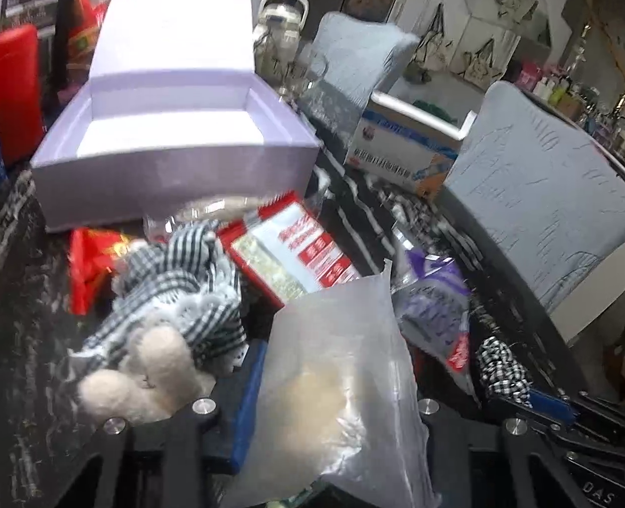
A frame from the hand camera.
How far back from the lens is point column 247, row 25? Use inches. No need to be exact. Just the number.
=> 14
Judging by depth only, is the checked dress near column 191, row 284 nearer to the viewer than the open lilac box near column 174, row 131? Return a boolean.
=> True
please estimate depth for the red-and-white packet near column 294, row 246
Use inches. No need to be exact. Just the number.
=> 6
Okay, the red wrapper near column 89, row 266 versus point column 262, row 170: which one's closer to the camera?
=> red wrapper near column 89, row 266
